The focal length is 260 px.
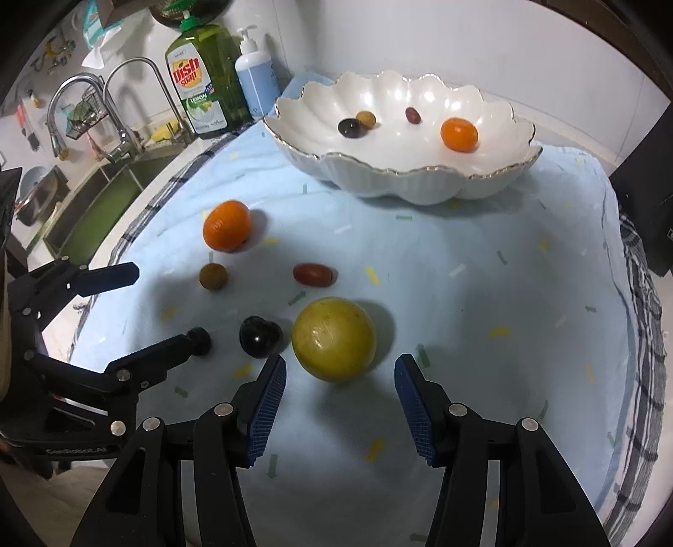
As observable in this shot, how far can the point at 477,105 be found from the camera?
0.772ft

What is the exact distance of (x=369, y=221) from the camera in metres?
0.209

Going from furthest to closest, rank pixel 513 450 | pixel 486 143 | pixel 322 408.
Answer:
1. pixel 486 143
2. pixel 322 408
3. pixel 513 450

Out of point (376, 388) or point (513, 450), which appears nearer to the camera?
point (513, 450)

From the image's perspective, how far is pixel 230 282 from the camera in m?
0.195

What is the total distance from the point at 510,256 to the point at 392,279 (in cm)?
10.3

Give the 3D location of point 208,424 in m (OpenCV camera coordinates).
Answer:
(-0.041, 0.042, 0.066)

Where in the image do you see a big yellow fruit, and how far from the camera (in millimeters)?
[333,339], 123 millimeters

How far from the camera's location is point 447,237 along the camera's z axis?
7.55 inches

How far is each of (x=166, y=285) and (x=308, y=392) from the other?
0.165 meters

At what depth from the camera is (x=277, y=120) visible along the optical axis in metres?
0.222

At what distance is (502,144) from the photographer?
0.207 meters

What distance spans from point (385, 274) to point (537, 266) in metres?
0.132

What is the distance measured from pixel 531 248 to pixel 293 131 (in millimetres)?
263

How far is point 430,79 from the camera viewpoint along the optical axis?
0.261m

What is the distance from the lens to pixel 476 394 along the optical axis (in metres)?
0.132

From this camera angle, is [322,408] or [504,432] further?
[322,408]

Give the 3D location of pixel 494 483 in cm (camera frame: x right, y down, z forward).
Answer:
(9.1, 11.5, 10.1)
